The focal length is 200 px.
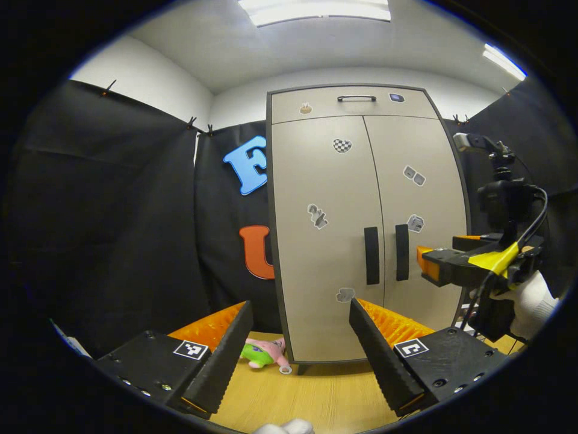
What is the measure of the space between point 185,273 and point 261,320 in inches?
20.37

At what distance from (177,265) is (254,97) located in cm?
171.1

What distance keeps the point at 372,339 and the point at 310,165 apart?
427 millimetres

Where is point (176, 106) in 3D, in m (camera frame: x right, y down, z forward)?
(-0.974, -1.047, 1.167)

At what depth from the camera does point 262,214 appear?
1005mm

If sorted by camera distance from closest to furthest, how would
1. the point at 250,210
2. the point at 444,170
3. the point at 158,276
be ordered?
the point at 444,170 < the point at 158,276 < the point at 250,210

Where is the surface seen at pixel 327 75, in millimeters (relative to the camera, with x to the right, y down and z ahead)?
(335, -1595, 1382)

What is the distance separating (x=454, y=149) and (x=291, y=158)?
1.593 feet

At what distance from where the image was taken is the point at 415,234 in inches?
15.60

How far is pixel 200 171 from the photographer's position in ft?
3.311

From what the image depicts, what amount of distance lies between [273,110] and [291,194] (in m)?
0.294

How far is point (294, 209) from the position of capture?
1.465 feet

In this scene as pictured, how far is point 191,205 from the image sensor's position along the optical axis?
946mm

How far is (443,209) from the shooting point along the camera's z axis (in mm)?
382

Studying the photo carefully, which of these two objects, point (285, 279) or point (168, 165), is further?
point (168, 165)

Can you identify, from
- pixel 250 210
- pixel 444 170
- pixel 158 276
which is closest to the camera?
pixel 444 170

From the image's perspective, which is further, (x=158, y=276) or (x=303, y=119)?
(x=158, y=276)

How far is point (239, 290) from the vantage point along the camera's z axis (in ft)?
3.192

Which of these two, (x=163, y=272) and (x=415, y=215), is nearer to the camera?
(x=415, y=215)

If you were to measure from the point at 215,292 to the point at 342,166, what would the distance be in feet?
3.285

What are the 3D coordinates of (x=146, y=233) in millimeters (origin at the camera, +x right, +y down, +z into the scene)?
(-610, 75, 651)

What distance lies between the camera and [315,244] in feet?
1.428

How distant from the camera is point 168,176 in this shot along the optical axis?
79.6cm
